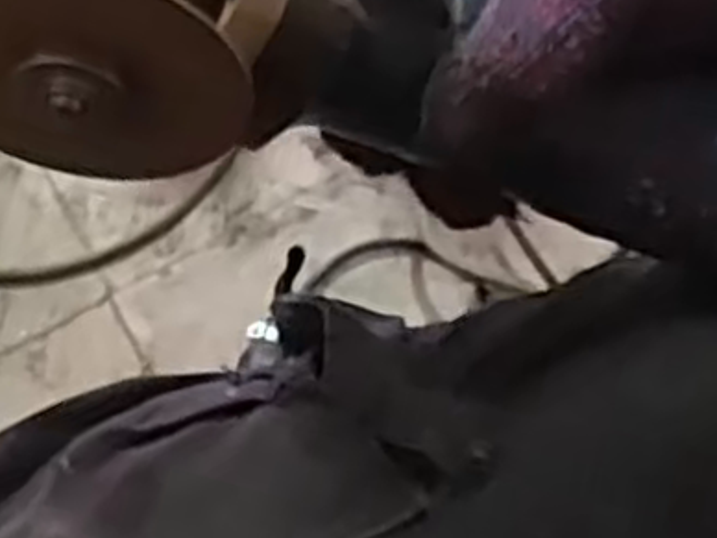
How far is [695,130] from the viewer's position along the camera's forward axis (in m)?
0.35

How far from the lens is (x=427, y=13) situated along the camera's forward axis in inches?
12.97

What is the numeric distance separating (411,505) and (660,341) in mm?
92

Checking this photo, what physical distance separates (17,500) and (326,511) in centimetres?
8.4

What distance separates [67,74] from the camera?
293mm

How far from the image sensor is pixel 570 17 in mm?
319

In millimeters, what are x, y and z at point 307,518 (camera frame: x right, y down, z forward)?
(-13, 63, 332)

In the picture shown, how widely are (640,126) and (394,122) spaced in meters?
0.06

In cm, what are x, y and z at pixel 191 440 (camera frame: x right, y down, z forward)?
(-4.6, 4.8, 35.8)

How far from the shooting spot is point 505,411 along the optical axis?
1.164 feet

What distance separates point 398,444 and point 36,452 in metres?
0.11

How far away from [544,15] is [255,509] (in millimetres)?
142

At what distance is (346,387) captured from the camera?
13.83 inches

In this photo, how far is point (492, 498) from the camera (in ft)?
1.10

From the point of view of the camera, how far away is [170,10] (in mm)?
278

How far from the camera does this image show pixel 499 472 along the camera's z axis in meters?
0.34

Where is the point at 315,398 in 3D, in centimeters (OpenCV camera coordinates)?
(-1.2, 3.5, 35.2)
